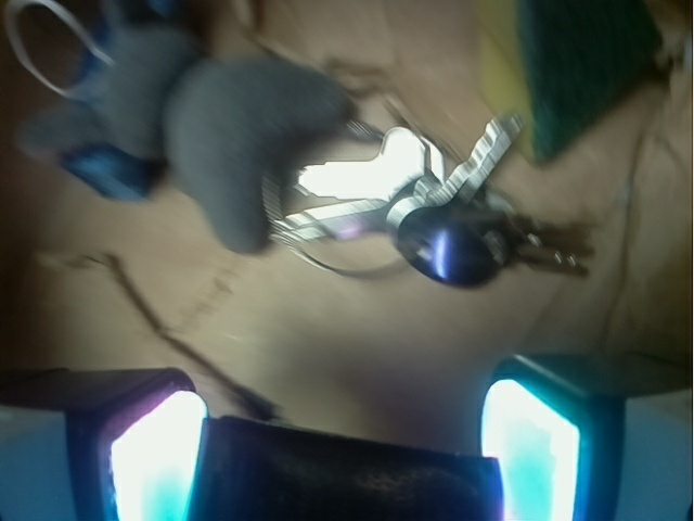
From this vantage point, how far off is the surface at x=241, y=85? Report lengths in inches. Its depth is about 3.6 inches.
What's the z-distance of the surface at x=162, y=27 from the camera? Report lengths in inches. Roughly 3.4 inches.
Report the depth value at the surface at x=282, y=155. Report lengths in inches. 3.9 inches from the camera.
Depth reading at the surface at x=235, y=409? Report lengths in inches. Roughly 4.7 inches.
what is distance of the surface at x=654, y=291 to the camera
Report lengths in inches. Approximately 3.7 inches.
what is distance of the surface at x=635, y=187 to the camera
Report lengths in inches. About 3.8 inches from the camera.
